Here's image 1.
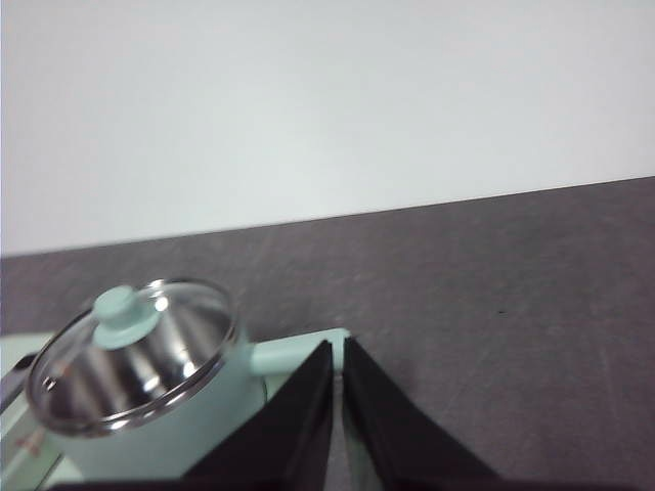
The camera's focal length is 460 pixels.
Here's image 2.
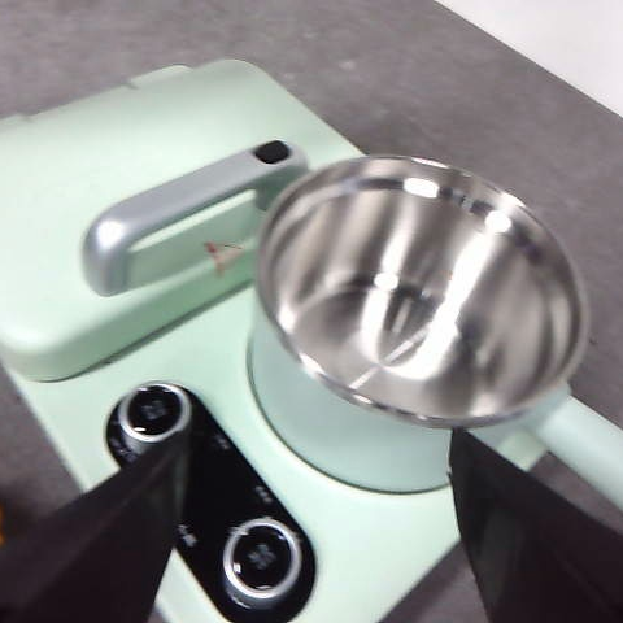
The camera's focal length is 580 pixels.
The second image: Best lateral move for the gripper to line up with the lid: left.
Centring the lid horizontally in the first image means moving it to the right.
